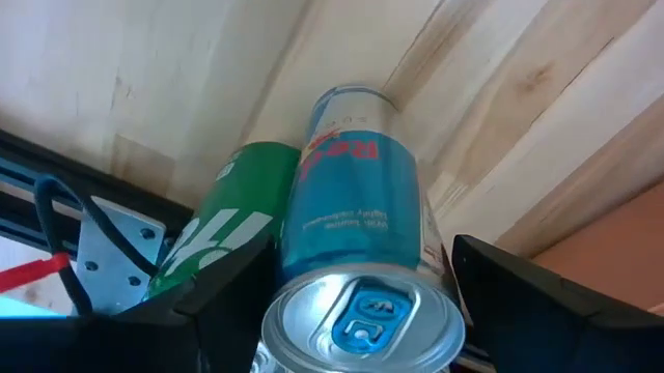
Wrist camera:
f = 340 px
(1) Moving forward 0.021 metres along where it's aimed, does the hand stay short of the green can at (243,207)? Yes or no?
Solution: yes
(2) how far from the silver-blue can at (363,316) are the gripper tips right now
Solution: 0.029 metres
(3) How far left or right of the fingertips is the green can at (243,207)?
Solution: left 0.052 metres
